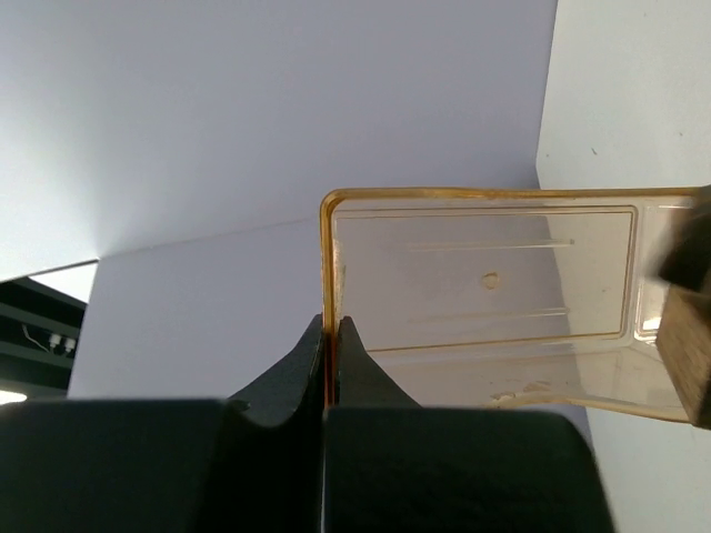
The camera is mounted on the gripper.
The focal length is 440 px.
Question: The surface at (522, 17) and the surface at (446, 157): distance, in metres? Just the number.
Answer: 0.235

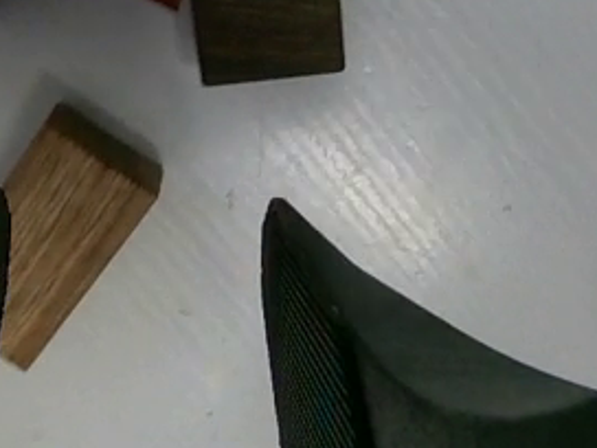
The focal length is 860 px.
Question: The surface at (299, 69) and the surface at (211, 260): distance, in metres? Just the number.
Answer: 0.058

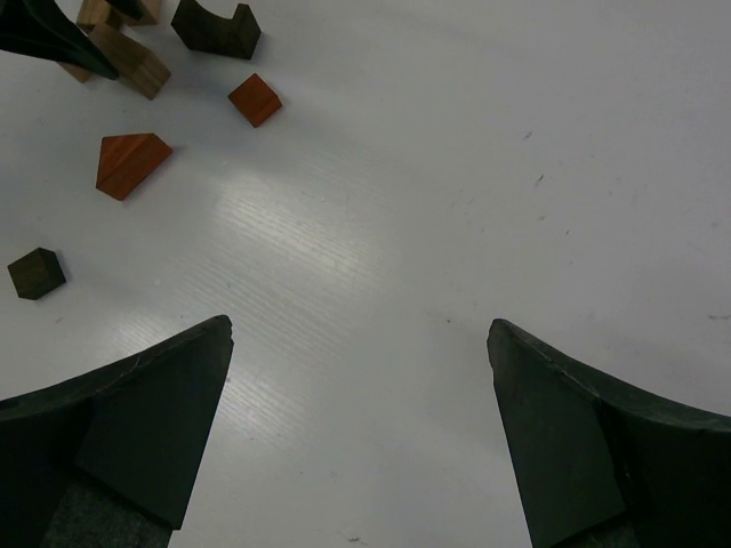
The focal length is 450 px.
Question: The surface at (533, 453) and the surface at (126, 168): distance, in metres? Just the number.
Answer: 0.348

